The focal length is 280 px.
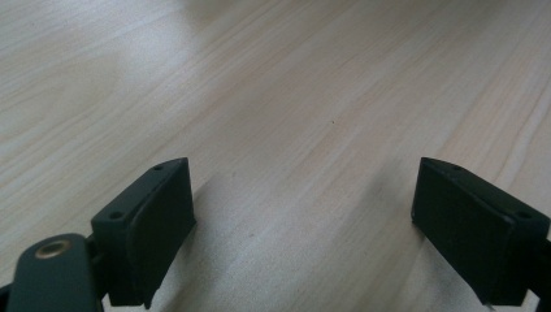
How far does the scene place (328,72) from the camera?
14.0cm

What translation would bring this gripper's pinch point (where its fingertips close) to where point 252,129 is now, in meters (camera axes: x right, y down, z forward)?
(-0.020, -0.019, 0.010)

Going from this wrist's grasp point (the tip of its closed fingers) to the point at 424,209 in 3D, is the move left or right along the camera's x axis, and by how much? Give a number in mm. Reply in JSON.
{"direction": "right", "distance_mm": 36}

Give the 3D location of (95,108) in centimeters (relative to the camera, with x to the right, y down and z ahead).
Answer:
(-8.2, -2.2, 12.8)

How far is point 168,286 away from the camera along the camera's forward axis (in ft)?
0.308

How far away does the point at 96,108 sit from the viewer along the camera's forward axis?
5.05 inches

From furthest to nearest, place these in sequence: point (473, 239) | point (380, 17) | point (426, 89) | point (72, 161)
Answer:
point (380, 17)
point (426, 89)
point (72, 161)
point (473, 239)

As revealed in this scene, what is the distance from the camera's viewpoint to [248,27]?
15.5cm

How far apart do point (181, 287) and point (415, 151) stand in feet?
0.344

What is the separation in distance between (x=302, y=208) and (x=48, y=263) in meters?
0.076

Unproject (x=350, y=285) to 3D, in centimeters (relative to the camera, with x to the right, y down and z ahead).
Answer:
(2.5, 4.3, 9.4)

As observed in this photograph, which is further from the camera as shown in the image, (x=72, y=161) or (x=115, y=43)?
(x=115, y=43)

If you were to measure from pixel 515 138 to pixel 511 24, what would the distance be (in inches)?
3.20

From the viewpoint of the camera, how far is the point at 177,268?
0.097 meters

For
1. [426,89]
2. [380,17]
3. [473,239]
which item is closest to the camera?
[473,239]

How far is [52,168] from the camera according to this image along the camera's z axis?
114mm

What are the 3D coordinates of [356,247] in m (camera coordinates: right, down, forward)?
(0.029, 0.033, 0.100)

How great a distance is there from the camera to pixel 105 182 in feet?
0.365

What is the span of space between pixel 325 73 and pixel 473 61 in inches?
3.08

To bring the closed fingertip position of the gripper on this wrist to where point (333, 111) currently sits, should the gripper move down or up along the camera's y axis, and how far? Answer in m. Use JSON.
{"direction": "up", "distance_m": 0.028}

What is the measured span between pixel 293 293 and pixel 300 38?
0.124 meters

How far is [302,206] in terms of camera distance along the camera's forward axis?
0.107 meters

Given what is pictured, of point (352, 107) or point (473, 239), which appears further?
point (352, 107)

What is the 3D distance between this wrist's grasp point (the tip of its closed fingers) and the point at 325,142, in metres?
0.019

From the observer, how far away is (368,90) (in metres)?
0.135

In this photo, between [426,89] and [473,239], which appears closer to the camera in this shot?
[473,239]

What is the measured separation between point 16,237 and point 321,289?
0.110 metres
